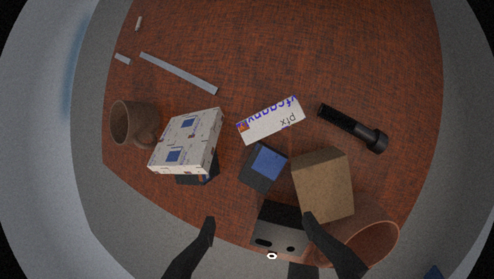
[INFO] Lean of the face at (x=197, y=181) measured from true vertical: 90 deg
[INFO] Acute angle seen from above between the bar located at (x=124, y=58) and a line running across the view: 28 deg
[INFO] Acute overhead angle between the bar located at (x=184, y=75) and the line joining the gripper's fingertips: 31 deg
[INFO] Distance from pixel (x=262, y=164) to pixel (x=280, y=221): 0.08 meters
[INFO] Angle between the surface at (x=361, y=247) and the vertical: 1 deg
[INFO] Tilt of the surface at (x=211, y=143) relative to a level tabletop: 90 deg
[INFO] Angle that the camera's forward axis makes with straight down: 17 deg
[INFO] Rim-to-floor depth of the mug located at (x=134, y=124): 0.07 meters
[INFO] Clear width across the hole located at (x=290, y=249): 0.01 meters
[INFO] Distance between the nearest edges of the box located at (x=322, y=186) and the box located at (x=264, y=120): 0.04 meters
